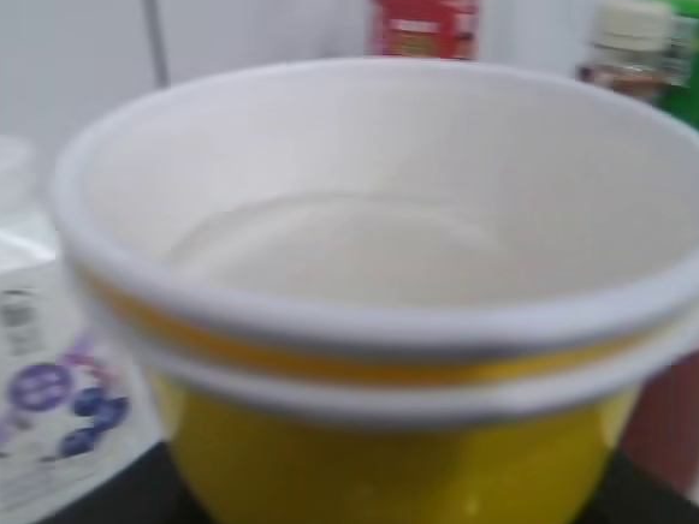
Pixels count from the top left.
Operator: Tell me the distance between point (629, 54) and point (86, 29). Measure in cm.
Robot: 28.0 cm
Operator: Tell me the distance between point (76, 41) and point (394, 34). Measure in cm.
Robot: 17.6 cm
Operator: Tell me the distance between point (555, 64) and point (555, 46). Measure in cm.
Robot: 1.5 cm
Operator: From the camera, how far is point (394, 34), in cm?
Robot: 30.8 cm
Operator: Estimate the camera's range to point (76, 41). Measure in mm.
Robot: 332 mm
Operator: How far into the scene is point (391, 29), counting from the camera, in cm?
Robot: 30.7 cm
